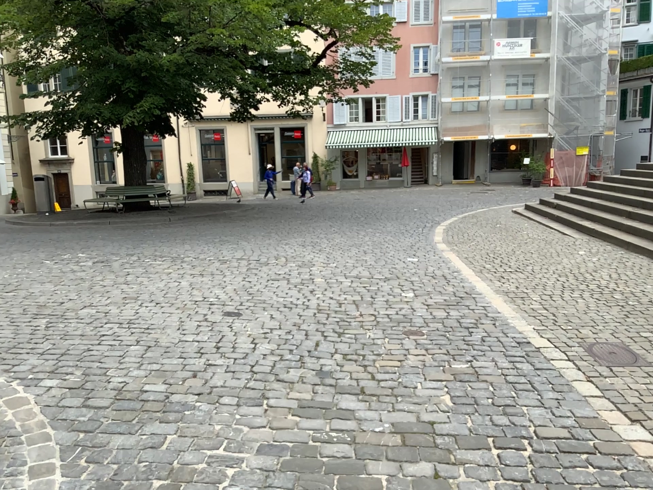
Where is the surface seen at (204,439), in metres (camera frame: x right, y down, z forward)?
(-0.62, 1.02, 2.89)

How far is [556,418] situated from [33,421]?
2980 mm

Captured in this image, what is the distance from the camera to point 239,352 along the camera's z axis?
421cm

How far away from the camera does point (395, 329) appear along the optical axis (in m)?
4.84

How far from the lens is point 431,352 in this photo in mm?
4270

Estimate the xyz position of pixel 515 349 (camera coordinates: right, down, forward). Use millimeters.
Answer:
(1534, 824, 4320)

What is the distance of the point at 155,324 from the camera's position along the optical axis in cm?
489

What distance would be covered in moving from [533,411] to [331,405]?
47.4 inches

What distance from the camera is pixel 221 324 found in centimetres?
490

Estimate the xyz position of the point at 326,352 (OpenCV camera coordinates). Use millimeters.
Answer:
(42, 832, 4254)

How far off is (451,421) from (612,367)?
159 centimetres

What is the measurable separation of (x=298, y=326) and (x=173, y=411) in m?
1.80

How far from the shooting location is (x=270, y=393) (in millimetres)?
3498

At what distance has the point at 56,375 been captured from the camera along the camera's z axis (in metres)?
3.76

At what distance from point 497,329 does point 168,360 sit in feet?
9.19

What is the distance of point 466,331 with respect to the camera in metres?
4.77

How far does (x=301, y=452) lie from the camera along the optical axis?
9.13 feet
